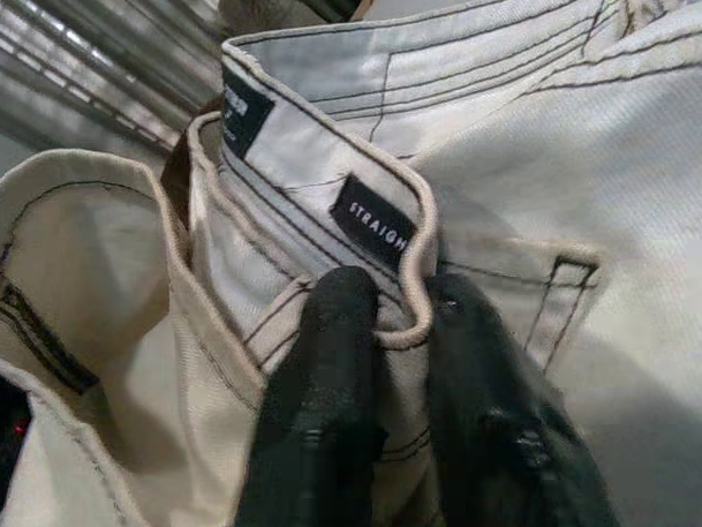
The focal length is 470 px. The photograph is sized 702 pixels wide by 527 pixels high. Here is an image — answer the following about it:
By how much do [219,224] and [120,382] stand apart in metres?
0.07

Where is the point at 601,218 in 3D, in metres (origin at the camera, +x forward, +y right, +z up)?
(0.092, 0.050, 0.009)

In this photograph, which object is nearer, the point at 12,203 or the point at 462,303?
the point at 462,303

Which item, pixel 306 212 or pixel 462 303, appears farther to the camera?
pixel 306 212

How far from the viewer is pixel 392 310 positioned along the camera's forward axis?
0.309 feet

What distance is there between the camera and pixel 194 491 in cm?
11.0

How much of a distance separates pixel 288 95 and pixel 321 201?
31mm

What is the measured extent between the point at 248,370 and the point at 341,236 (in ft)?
0.12

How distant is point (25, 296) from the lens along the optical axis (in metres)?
0.14

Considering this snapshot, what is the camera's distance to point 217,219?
12.1cm

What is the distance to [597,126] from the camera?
0.09 m

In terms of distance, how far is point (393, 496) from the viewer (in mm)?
87

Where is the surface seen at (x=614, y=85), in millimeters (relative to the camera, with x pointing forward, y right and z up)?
(84, 49, 33)

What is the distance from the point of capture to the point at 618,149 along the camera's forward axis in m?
0.09

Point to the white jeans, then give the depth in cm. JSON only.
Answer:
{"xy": [493, 130], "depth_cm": 10.2}

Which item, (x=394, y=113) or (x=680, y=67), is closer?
(x=680, y=67)

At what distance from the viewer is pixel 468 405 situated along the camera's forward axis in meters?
0.06

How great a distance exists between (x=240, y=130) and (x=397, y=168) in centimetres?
5.2
